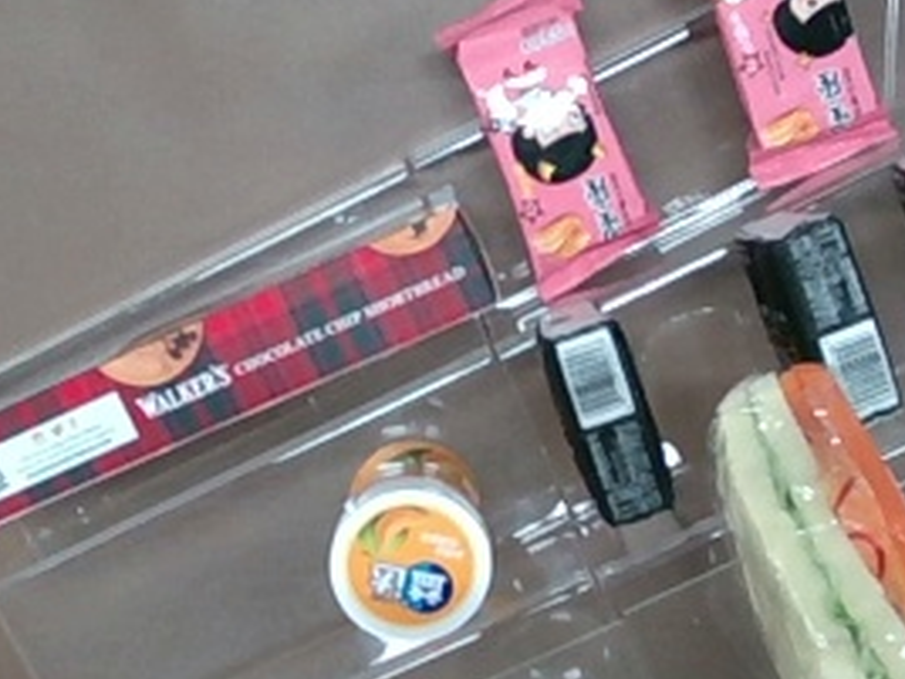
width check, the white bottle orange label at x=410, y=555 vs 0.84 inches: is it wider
Yes
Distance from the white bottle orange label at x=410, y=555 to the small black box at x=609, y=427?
About 3.3 inches
